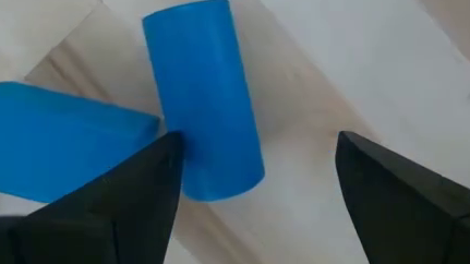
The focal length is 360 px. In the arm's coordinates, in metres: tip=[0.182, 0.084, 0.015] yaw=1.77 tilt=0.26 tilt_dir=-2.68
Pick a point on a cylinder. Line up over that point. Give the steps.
Cylinder: pixel (202, 95)
Going straight down, the gripper lands at: (261, 143)
Gap right in the picture ~ -0.019 m
Gap up in the picture ~ 0.017 m
Picture right, in the arm's axes = (cos(yaw), sin(yaw)) = (cos(1.77), sin(1.77)) = (-0.198, 0.980)
Picture up, in the arm's axes = (-sin(yaw), cos(yaw)) = (-0.980, -0.198)
Move = gap right * picture right + gap up * picture up = -0.019 * (-0.198, 0.980) + 0.017 * (-0.980, -0.198) = (-0.013, -0.022) m
Goal = tip + move = (0.182, 0.084) + (-0.013, -0.022) = (0.169, 0.062) m
Length of the move = sqrt((-0.013)**2 + (-0.022)**2) = 0.026 m
Lined up before moving (within 0.02 m)? 0.026 >= 0.02, so no
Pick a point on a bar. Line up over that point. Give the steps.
Bar: pixel (37, 145)
Going straight down, the gripper lands at: (261, 143)
Gap right in the picture ~ -0.070 m
Gap up in the picture ~ 0.001 m
Picture right, in the arm's axes = (cos(yaw), sin(yaw)) = (cos(1.77), sin(1.77)) = (-0.198, 0.980)
Picture up, in the arm's axes = (-sin(yaw), cos(yaw)) = (-0.980, -0.198)
Move = gap right * picture right + gap up * picture up = -0.070 * (-0.198, 0.980) + 0.001 * (-0.980, -0.198) = (0.013, -0.069) m
Goal = tip + move = (0.182, 0.084) + (0.013, -0.069) = (0.195, 0.015) m
Length of the move = sqrt(0.013**2 + (-0.069)**2) = 0.070 m
Lined up before moving (within 0.02 m)? 0.070 >= 0.02, so no
